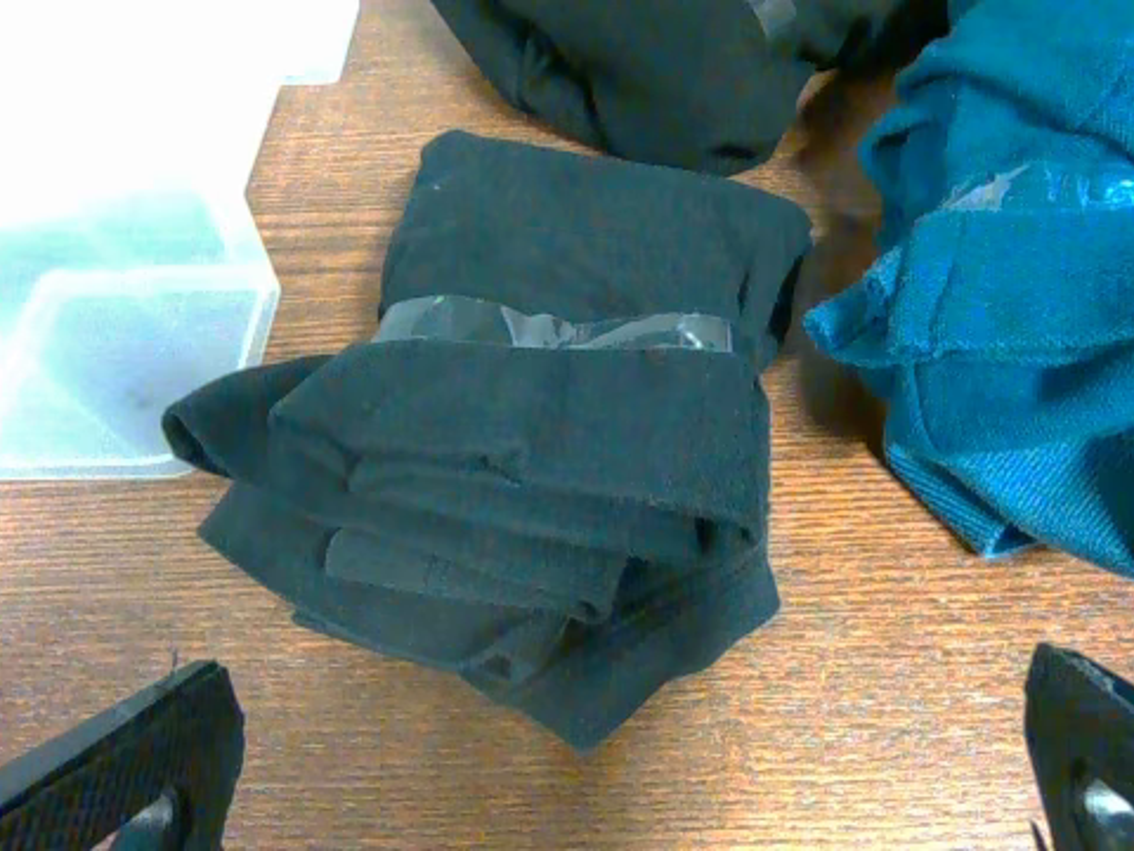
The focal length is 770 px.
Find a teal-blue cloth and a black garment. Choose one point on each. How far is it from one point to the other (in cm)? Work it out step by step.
Teal-blue cloth: pixel (1097, 322), depth ≈ 15.6 cm
Black garment: pixel (494, 507), depth ≈ 16.3 cm
Difference across the image ≈ 13.0 cm
Depth difference = 16.3 − 15.6 = 0.7 cm
Straight-line distance = √(difference across the image² + depth difference²) = √(13.0² + 0.7²) = 13.0 cm
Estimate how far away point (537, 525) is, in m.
0.161
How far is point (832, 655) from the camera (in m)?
0.183
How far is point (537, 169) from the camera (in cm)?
22.2
